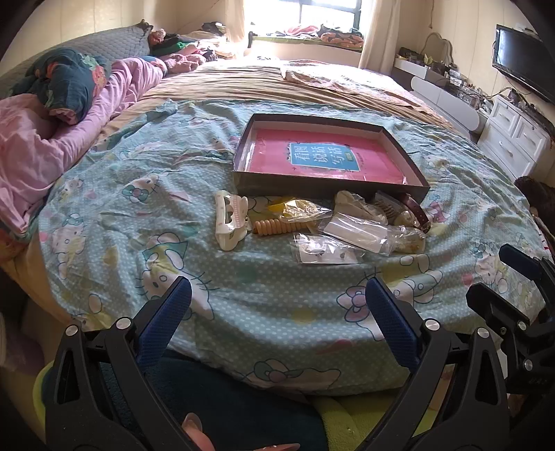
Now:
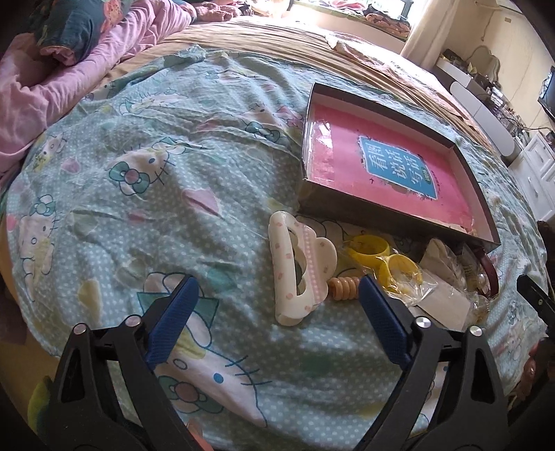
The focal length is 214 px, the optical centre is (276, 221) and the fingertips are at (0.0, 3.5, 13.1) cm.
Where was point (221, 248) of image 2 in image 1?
[189, 215]
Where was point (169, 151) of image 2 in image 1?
[159, 175]
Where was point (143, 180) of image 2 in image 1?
[144, 193]
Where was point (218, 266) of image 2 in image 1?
[188, 224]
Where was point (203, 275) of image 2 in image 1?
[179, 230]
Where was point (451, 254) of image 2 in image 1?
[358, 198]
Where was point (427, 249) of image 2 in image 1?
[336, 199]
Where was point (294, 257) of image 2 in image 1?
[226, 209]
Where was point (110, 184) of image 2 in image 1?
[123, 197]
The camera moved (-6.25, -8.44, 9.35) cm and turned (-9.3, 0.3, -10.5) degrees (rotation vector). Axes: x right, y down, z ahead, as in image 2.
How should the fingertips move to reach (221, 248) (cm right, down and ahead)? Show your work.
Match in image 1: (189, 215)
Lens distortion: small
Corrected for the turn = (189, 215) rotated by (9.3, -0.3, 10.5) degrees = (191, 163)
Shift in y = 163 − 248 = -85 px
Pixels from centre = 163 − 221 = -58 px
Depth = (focal length × move down − pixels from centre × move ahead) / shift = (214 × (-8.44) − (-58) × 9.35) / (-85) = (-1806.16 − (-542.3)) / (-85) = -1263.86 / (-85) = 14.9 cm
Right of the camera ≈ -4.0 cm
Down from the camera ≈ 2.0 cm
From the fingertips = (right, down, depth) − fingertips = (-4.0, 2.0, 14.9) − (0.0, 3.5, 13.1) = (-4.0, -1.5, 1.8) cm
Would closing now pinch that exact spot? no
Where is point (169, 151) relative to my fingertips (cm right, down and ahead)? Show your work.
Match in image 1: (159, 175)
Lens distortion: too large to triangulate
Depth ≈ 19.1 cm
Right of the camera ≈ -11.0 cm
Down from the camera ≈ -7.2 cm
From the fingertips = (right, down, depth) − fingertips = (-11.0, -7.2, 19.1) − (0.0, 3.5, 13.1) = (-11.0, -10.7, 6.0) cm
Would closing now pinch that exact spot? no
